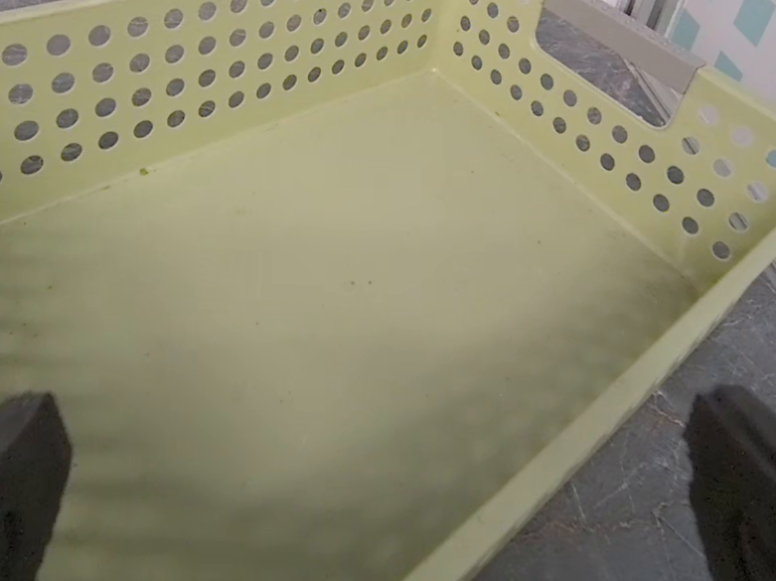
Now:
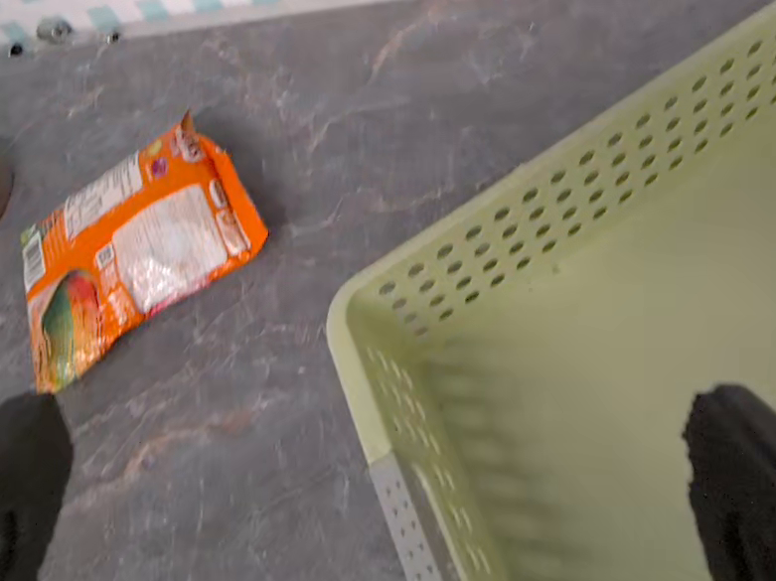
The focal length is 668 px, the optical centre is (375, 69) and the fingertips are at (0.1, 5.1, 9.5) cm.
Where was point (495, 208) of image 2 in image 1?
[53, 27]
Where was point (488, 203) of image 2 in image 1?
[47, 14]
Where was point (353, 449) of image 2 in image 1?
out of view
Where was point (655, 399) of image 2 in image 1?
[206, 286]
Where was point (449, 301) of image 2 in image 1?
out of view
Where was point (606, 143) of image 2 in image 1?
[196, 11]
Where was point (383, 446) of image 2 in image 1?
out of view
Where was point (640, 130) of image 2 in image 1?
[233, 16]
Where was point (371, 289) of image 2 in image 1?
out of view
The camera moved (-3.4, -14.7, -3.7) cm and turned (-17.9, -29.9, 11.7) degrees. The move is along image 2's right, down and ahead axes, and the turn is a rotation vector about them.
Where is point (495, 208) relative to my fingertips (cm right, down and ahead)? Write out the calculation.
In image 1: (53, 27)
Lens distortion: small
With the camera's turn undone = (53, 27) rotated by (17.9, 29.9, -11.7) degrees = (394, -151)
Disparity in y = -151 - 208 = -359 px
Pixels from centre = -151 - 69 = -220 px
Depth = (focal length × move down - pixels from centre × move ahead) / disparity = (668 × (-14.7) - (-220) × (-3.7)) / (-359) = (-9819.6 - 814) / (-359) = -10633.6 / (-359) = 29.6 cm
Right of the camera ≈ 5.3 cm
Down from the camera ≈ 5.7 cm
From the fingertips = (right, down, depth) - fingertips = (5.3, 5.7, 29.6) - (0.1, 5.1, 9.5) = (5.2, 0.6, 20.1) cm
Would the fingertips close on that exact spot? no
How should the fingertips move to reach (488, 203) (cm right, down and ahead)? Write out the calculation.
In image 1: (47, 14)
Lens distortion: small
With the camera's turn undone = (47, 14) rotated by (17.9, 29.9, -11.7) degrees = (386, -162)
Disparity in y = -162 - 203 = -365 px
Pixels from centre = -162 - 69 = -231 px
Depth = (focal length × move down - pixels from centre × move ahead) / disparity = (668 × (-14.7) - (-231) × (-3.7)) / (-365) = (-9819.6 - 854.7) / (-365) = -10674.3 / (-365) = 29.2 cm
Right of the camera ≈ 5.0 cm
Down from the camera ≈ 5.5 cm
From the fingertips = (right, down, depth) - fingertips = (5.0, 5.5, 29.2) - (0.1, 5.1, 9.5) = (4.9, 0.4, 19.7) cm
Would the fingertips close on that exact spot? no
